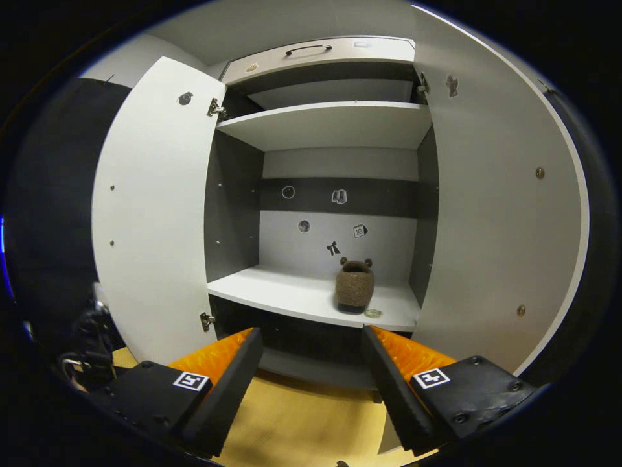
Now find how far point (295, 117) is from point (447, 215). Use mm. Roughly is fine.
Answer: 376
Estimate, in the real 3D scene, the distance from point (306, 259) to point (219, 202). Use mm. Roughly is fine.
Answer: 336
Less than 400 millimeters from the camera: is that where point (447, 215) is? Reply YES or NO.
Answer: YES.
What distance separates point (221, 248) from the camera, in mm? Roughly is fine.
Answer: 507
